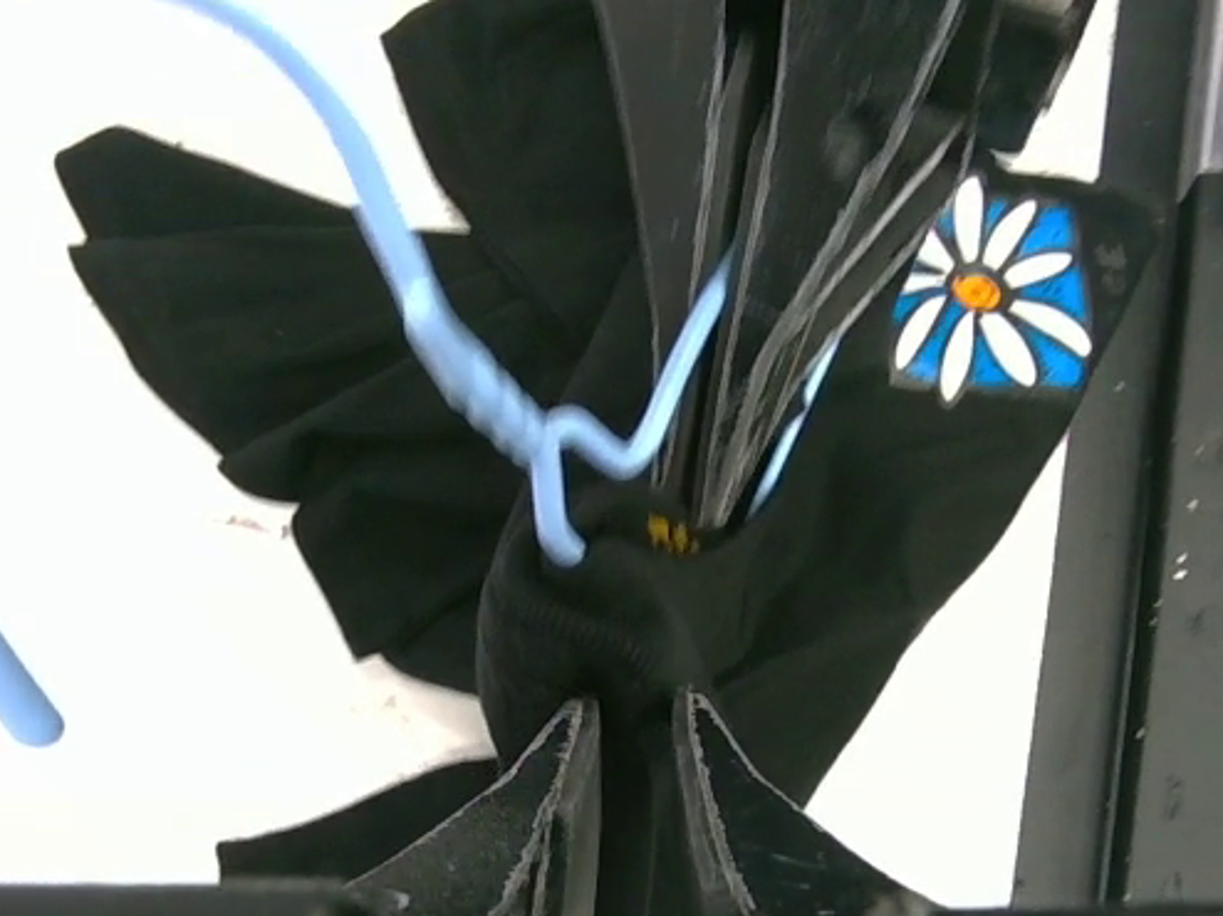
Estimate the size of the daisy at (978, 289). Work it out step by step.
Real size ~ 6.5 cm
Edges: (904, 289), (1085, 289)
Size in the image = 1085 - 904 = 181 px
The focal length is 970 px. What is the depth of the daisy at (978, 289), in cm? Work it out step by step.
Distance = focal length * real size / size in the image = 970 * 6.5 / 181 = 34.8 cm
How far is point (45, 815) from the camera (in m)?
0.369
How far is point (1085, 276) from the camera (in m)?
0.343
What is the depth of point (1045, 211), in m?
0.347
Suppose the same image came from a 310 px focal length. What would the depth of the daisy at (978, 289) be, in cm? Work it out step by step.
Distance = focal length * real size / size in the image = 310 * 6.5 / 181 = 11.1 cm
